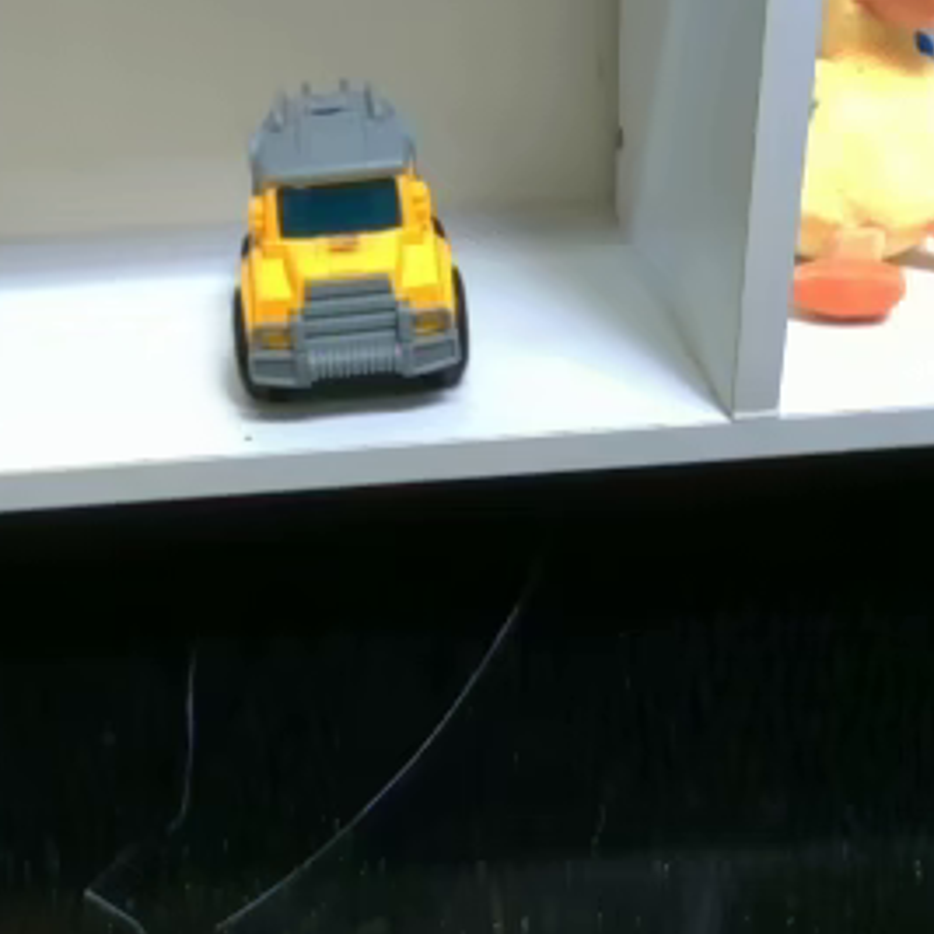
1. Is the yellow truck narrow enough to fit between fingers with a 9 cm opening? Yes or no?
Yes
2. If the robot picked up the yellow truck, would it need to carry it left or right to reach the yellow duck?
Right
